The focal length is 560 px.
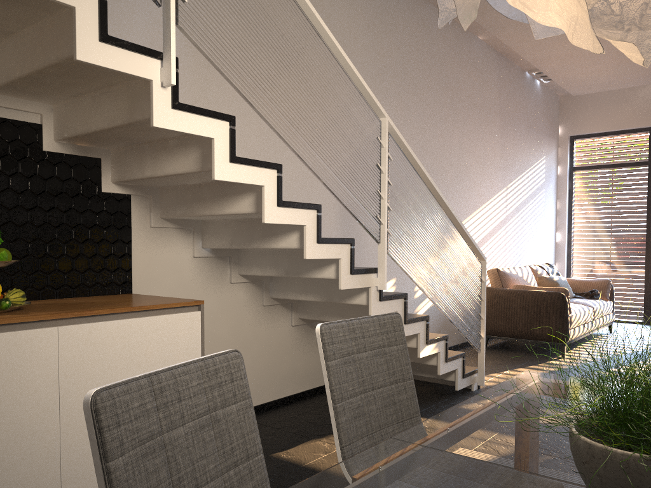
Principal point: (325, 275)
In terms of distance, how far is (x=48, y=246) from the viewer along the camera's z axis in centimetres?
268

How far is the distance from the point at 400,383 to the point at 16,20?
6.32 ft

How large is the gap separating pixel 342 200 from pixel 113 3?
157cm

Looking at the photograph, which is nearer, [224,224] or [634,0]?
[634,0]

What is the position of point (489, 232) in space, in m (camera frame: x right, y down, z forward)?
(2.00, -0.52, 6.88)

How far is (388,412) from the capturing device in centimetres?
180

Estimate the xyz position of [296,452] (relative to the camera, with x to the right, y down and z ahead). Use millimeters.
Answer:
(-161, 987, 3125)

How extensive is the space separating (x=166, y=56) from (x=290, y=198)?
1995 millimetres

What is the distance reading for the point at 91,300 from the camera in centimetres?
267

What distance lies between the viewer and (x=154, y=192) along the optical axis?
3.12 m

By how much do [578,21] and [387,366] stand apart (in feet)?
3.92

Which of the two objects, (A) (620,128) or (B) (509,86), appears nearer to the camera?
(B) (509,86)

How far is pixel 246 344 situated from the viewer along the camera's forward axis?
375 centimetres

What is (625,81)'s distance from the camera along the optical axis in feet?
25.3

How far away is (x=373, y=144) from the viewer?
10.4 feet

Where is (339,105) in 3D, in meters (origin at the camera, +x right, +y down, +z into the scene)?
(0.07, -0.87, 2.90)

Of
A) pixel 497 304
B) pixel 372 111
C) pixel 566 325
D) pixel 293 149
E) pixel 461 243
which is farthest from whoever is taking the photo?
pixel 497 304

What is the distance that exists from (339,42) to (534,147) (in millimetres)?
4666

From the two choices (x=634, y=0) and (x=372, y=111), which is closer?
(x=634, y=0)

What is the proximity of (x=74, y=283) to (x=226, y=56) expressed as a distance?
135cm

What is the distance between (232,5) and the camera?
231 centimetres

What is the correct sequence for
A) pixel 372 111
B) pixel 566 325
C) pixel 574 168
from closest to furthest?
1. pixel 372 111
2. pixel 566 325
3. pixel 574 168

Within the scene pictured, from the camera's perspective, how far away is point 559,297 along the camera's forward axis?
5.80 metres
